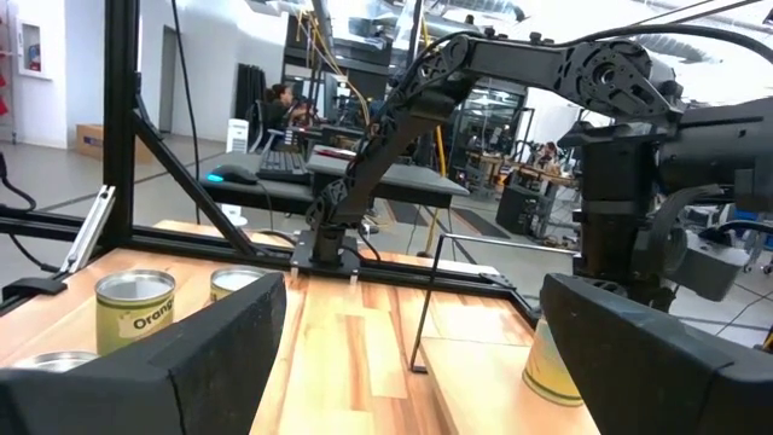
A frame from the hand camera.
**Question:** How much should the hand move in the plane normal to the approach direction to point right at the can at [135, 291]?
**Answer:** Aligning the claw with the can at [135, 291] in the gripper's own frame takes 9.6 inches left and 5.3 inches down.

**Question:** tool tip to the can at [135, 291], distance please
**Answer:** The can at [135, 291] sits 14.0 inches from the gripper's fingertips.

